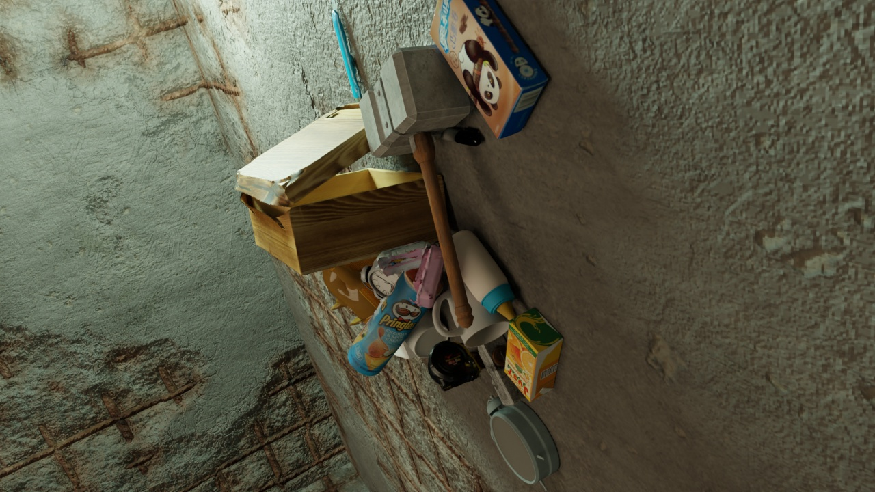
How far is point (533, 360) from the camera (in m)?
0.80
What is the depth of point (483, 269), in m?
0.81
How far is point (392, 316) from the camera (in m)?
1.05
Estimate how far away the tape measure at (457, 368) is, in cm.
96.4
